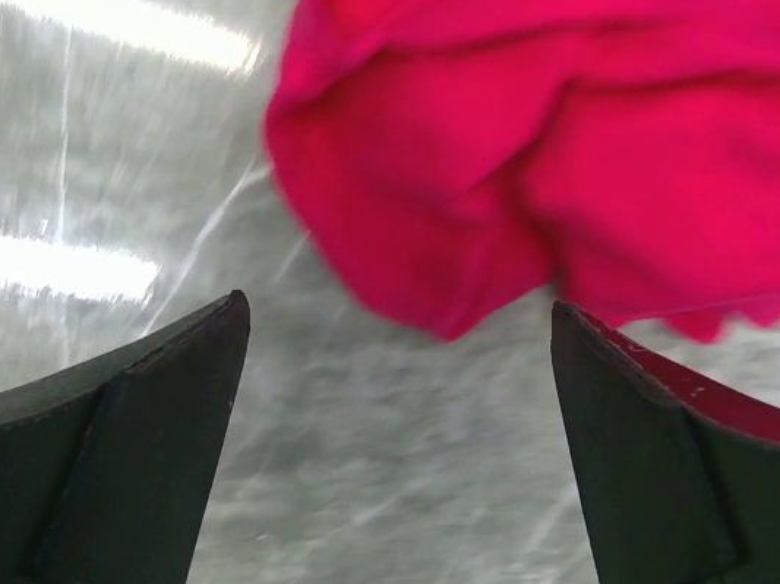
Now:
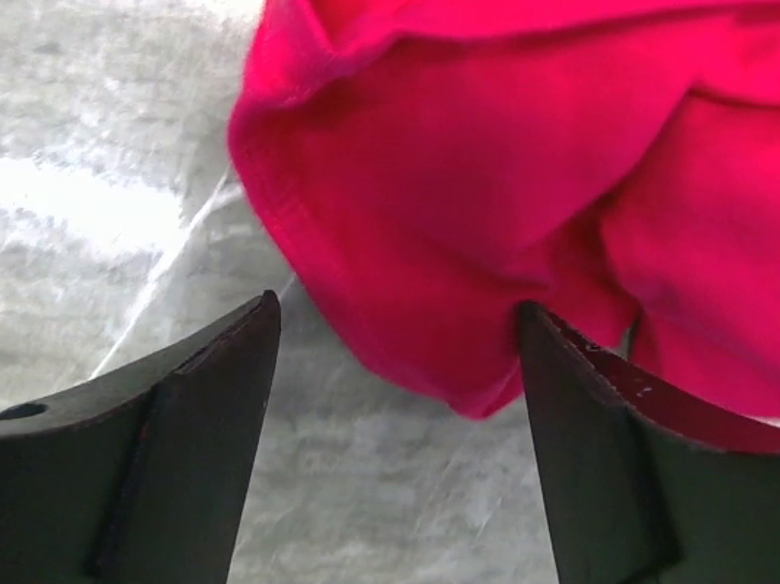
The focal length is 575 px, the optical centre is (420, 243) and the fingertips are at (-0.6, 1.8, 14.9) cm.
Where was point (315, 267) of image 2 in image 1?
[322, 224]
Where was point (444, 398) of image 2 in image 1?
[421, 324]
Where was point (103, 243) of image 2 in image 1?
[162, 215]
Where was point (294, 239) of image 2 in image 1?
[307, 203]
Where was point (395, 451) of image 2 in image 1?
[386, 378]
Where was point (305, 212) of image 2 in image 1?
[315, 182]
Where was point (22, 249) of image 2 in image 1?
[103, 221]
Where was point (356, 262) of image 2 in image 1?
[353, 215]
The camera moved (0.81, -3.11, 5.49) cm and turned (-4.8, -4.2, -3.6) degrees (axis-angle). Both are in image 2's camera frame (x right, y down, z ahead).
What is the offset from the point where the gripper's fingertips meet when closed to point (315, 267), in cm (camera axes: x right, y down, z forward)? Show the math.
Same point in image 1: (322, 224)
Lens distortion: small
Without the rotation = (322, 224) rotated by (4.8, 4.2, 3.6) degrees = (367, 171)
Disparity in y = 171 − 267 = -96 px
Pixels from centre = 171 − 243 = -72 px
Depth = (focal length × move down − pixels from centre × move ahead) / disparity = (575 × (-3.11) − (-72) × 5.49) / (-96) = (-1788.25 − (-395.28)) / (-96) = -1392.97 / (-96) = 14.5 cm
Right of the camera = (x − centre x) × depth / focal length = (315 − 420) × 14.5 / 575 = -2.6 cm
Down from the camera = (y − centre y) × depth / focal length = (267 − 243) × 14.5 / 575 = 0.6 cm
From the fingertips = (right, down, depth) − fingertips = (-2.6, 0.6, 14.5) − (-0.6, 1.8, 14.9) = (-2.0, -1.2, -0.4) cm
If I closed now, would that point be between the fingertips? maybe
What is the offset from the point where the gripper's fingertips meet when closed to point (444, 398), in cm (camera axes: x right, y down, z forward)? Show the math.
Same point in image 1: (421, 324)
Lens distortion: small
Without the rotation = (421, 324) rotated by (4.8, 4.2, 3.6) degrees = (459, 277)
Disparity in y = 277 − 398 = -121 px
Pixels from centre = 277 − 243 = 34 px
Depth = (focal length × move down − pixels from centre × move ahead) / disparity = (575 × (-3.11) − 34 × 5.49) / (-121) = (-1788.25 − 186.66) / (-121) = -1974.91 / (-121) = 16.3 cm
Right of the camera = (x − centre x) × depth / focal length = (444 − 420) × 16.3 / 575 = 0.7 cm
Down from the camera = (y − centre y) × depth / focal length = (398 − 243) × 16.3 / 575 = 4.4 cm
From the fingertips = (right, down, depth) − fingertips = (0.7, 4.4, 16.3) − (-0.6, 1.8, 14.9) = (1.3, 2.6, 1.4) cm
If I closed now, would that point be between the fingertips? no
